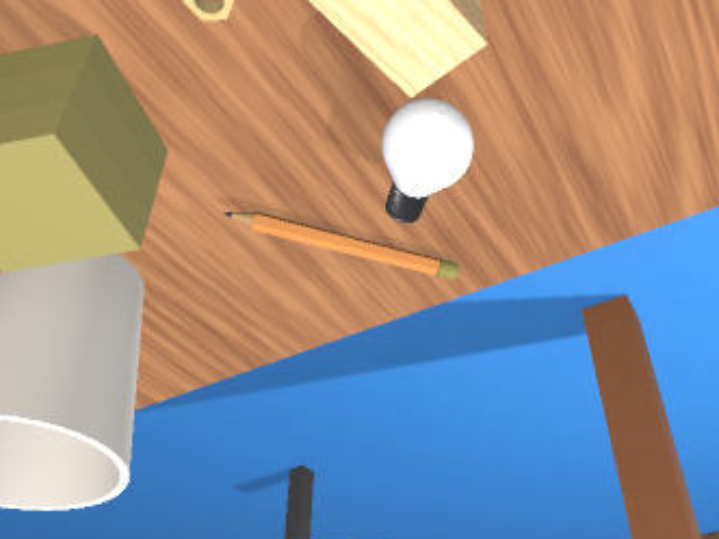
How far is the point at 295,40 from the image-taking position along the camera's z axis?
23.5 centimetres

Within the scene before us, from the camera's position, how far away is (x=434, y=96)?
249 mm

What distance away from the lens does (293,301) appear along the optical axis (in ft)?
1.11

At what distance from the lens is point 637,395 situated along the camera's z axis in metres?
1.61

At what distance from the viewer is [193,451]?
2.44 metres

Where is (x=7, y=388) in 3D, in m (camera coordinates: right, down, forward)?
(-0.114, 0.039, 0.252)

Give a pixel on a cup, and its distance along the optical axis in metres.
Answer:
(42,375), 0.259 metres

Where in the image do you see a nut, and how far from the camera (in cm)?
[204, 5], 22.3 cm

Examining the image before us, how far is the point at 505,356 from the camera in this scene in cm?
199.8

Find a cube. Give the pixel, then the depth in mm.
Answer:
(40, 154), 211 mm

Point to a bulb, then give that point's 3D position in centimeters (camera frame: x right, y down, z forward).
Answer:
[423,154], at (2.0, -3.6, 23.2)

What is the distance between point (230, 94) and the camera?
252 mm

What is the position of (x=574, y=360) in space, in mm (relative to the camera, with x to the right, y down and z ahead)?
(602, 254, 2011)

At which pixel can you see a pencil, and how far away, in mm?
(347, 243), 299 mm

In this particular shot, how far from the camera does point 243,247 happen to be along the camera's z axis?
31.1cm
